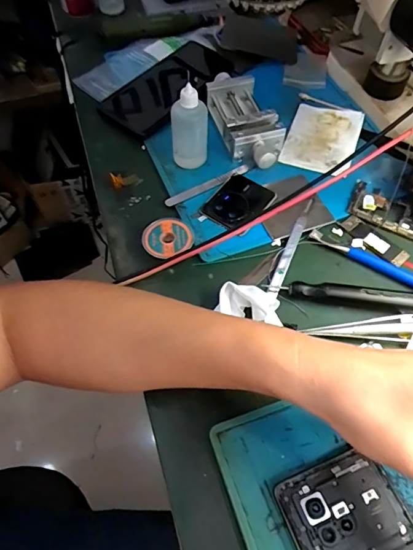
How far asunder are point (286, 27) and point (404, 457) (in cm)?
57.2

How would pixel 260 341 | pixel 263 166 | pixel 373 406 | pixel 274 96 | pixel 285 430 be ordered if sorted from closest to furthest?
pixel 373 406 → pixel 260 341 → pixel 285 430 → pixel 263 166 → pixel 274 96

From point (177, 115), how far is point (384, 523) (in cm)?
35.5

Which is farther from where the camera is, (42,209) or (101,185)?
(42,209)

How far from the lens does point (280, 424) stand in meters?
0.289

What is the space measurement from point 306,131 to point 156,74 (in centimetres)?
21.6

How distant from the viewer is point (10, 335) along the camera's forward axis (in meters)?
0.289

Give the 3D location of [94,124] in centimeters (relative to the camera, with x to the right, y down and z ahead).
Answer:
(-12.1, -16.3, 44.0)

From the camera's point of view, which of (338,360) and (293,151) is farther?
(293,151)

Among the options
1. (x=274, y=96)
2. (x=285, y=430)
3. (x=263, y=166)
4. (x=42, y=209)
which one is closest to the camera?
(x=285, y=430)

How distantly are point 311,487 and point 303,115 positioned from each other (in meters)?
0.377

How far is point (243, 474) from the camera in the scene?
27.3cm

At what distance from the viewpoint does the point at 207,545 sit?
256mm

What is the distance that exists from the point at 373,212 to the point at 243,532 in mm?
292

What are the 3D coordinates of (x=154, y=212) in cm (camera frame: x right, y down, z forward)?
(-5.0, -6.0, 39.0)

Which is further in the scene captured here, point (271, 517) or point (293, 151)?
point (293, 151)

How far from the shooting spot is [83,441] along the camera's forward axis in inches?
38.72

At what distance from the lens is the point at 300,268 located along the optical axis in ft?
1.179

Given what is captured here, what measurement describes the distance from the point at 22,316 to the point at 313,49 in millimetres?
477

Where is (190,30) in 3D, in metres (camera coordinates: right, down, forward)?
(-0.021, -0.322, 0.536)

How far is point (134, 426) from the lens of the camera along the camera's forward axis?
1003mm

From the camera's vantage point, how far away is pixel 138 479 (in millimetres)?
956

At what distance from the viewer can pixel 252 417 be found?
0.958ft
